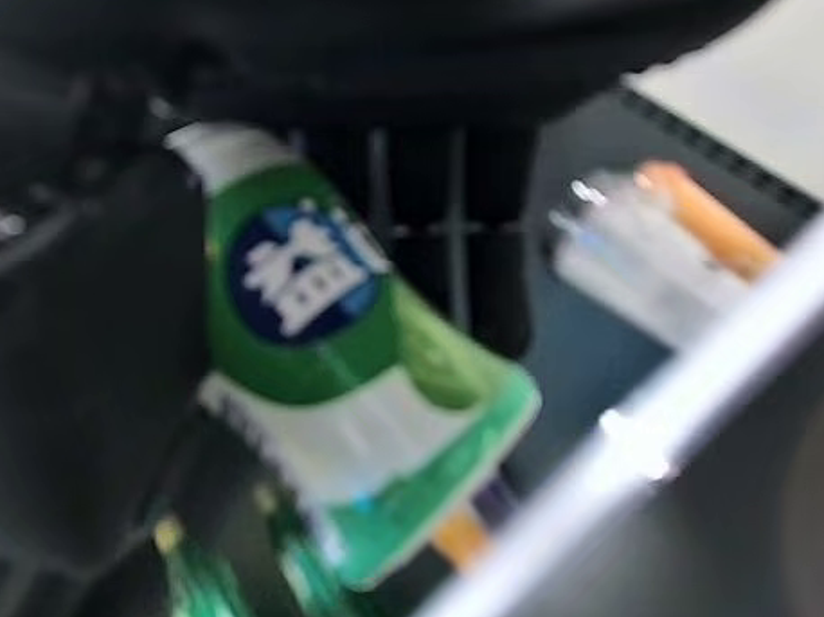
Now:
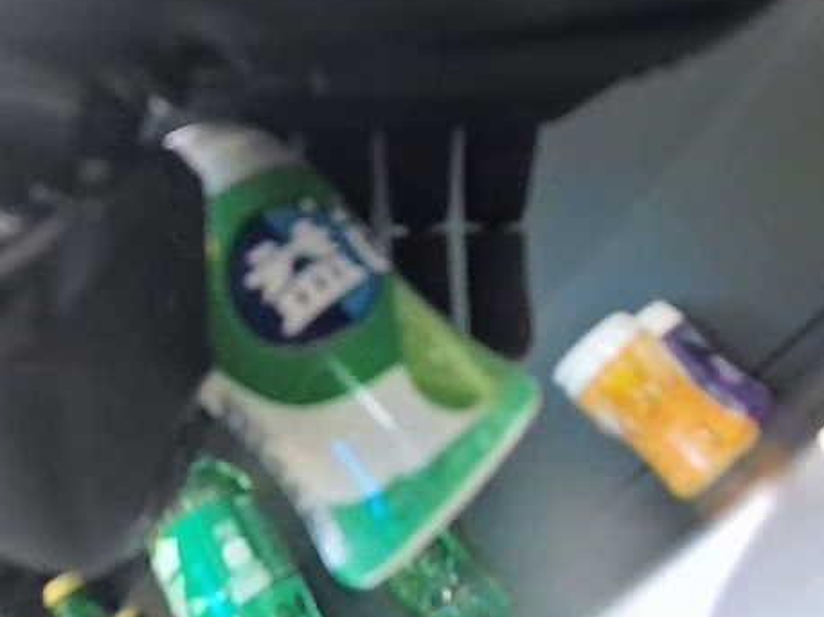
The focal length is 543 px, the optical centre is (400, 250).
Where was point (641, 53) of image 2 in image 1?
on the gripper
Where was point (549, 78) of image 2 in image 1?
on the gripper
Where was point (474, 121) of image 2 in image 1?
on the gripper
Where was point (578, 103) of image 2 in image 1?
on the gripper
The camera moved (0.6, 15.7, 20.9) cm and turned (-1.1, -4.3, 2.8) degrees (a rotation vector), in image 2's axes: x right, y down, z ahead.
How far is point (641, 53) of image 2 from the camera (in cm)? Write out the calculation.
In image 1: it moves with the camera, so can't triangulate
Depth ≈ 6.8 cm
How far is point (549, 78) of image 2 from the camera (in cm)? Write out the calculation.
In image 1: it moves with the camera, so can't triangulate
Depth ≈ 6.7 cm
